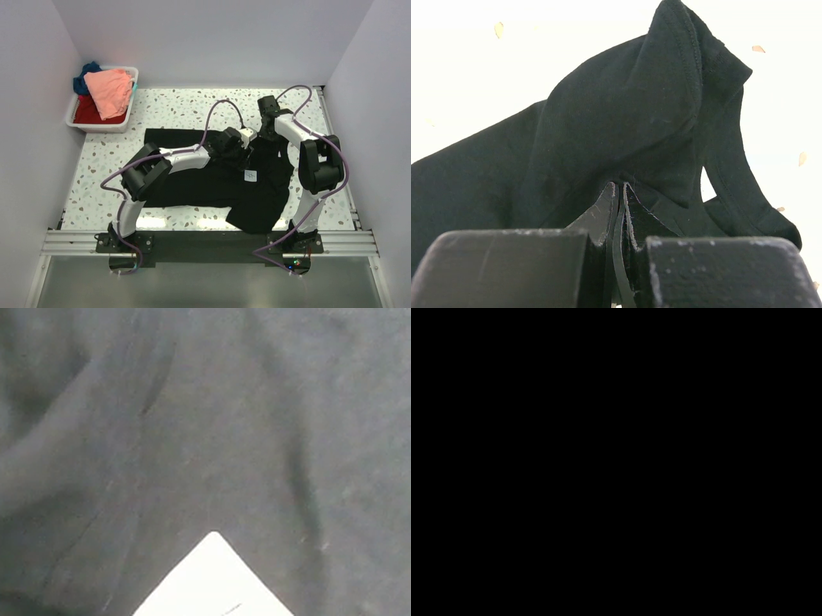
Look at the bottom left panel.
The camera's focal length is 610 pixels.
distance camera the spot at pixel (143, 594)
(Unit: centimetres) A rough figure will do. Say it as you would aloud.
Eighteen centimetres
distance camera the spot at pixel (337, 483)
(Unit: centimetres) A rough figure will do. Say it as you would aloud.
Twenty-two centimetres
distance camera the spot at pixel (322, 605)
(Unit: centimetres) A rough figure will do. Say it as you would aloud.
Twenty-one centimetres
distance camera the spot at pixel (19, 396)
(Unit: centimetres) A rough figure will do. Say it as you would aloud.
Seventeen centimetres
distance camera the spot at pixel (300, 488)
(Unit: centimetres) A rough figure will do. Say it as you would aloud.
Twenty-one centimetres
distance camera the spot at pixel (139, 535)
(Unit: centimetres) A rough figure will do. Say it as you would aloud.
Eighteen centimetres
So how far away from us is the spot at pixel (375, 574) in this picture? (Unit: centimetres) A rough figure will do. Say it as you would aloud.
Twenty-two centimetres
